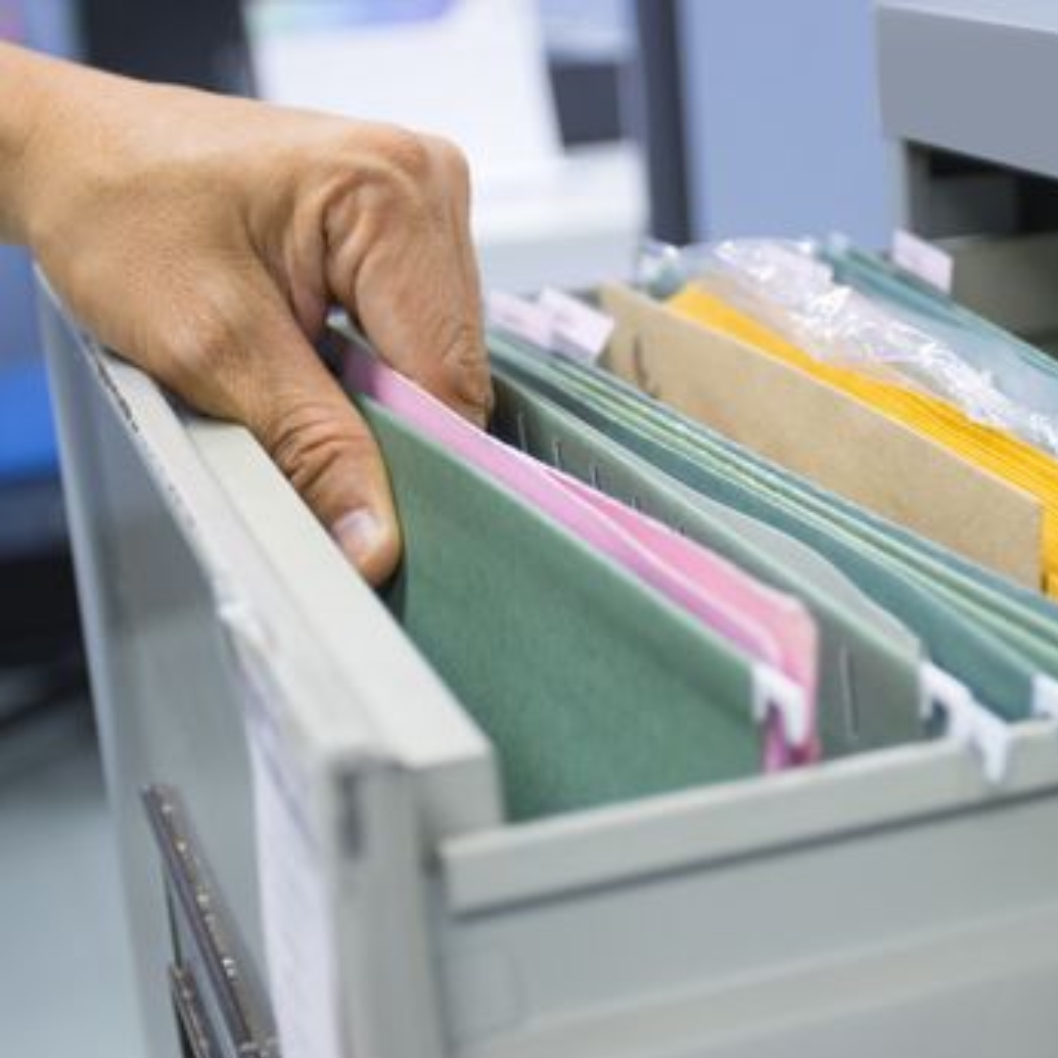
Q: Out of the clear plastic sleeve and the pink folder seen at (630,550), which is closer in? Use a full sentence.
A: Looking at the clear plastic sleeve and the pink folder seen at (630,550), the camera sits closer to the pink folder.
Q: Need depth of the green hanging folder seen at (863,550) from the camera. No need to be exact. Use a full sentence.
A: From where the picture was taken, the green hanging folder seen at (863,550) is about 108 cm away.
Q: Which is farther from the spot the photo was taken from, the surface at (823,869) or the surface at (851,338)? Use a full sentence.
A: Of the surface at (823,869) and the surface at (851,338), the one sitting further away is the surface at (851,338).
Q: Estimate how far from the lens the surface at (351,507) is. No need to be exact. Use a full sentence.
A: The estimated depth of the surface at (351,507) from the camera is 124 cm.
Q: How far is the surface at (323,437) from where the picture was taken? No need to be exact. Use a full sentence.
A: Measured from the camera, the surface at (323,437) is 125 cm away.
